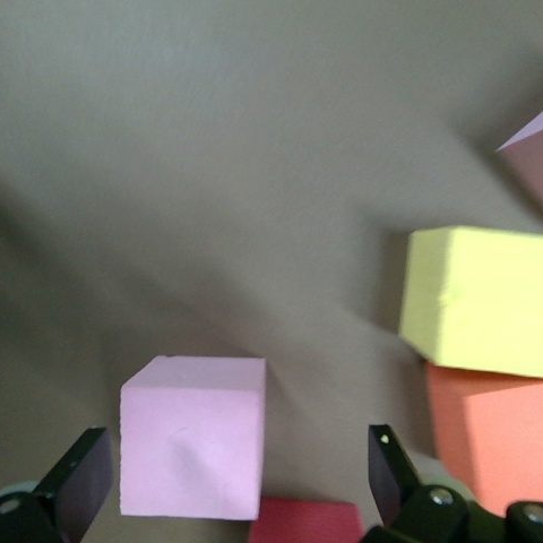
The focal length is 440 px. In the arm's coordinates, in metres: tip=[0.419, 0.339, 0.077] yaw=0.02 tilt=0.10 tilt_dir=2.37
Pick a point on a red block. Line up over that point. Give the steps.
Red block: pixel (306, 523)
Going straight down, the gripper lands at: (247, 411)
Offset right in the image ≈ 0.024 m
Offset up in the image ≈ -0.077 m
Image right, in the arm's axes = (cos(yaw), sin(yaw)) = (cos(0.02), sin(0.02)) = (1.000, 0.020)
Image up, in the arm's axes = (-sin(yaw), cos(yaw)) = (-0.020, 1.000)
Move = offset right · image right + offset up · image up = 0.024 · (1.000, 0.020) + (-0.077) · (-0.020, 1.000) = (0.026, -0.077) m
Target = tip + move = (0.419, 0.339) + (0.026, -0.077) = (0.445, 0.262) m
Distance to move = √(0.026² + (-0.077)²) = 0.081 m
Already lined up (within 0.02 m)? 0.081 ≥ 0.02, so no
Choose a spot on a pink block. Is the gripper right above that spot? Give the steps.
Pink block: pixel (194, 436)
Going straight down, the gripper lands at: (247, 411)
Offset right in the image ≈ -0.023 m
Offset up in the image ≈ -0.012 m
Image right, in the arm's axes = (cos(yaw), sin(yaw)) = (cos(0.02), sin(0.02)) = (1.000, 0.020)
Image up, in the arm's axes = (-sin(yaw), cos(yaw)) = (-0.020, 1.000)
Move = offset right · image right + offset up · image up = -0.023 · (1.000, 0.020) + (-0.012) · (-0.020, 1.000) = (-0.023, -0.012) m
Target = tip + move = (0.419, 0.339) + (-0.023, -0.012) = (0.396, 0.327) m
Distance to move = √((-0.023)² + (-0.012)²) = 0.026 m
Lined up (within 0.02 m)? 0.026 ≥ 0.02, so no
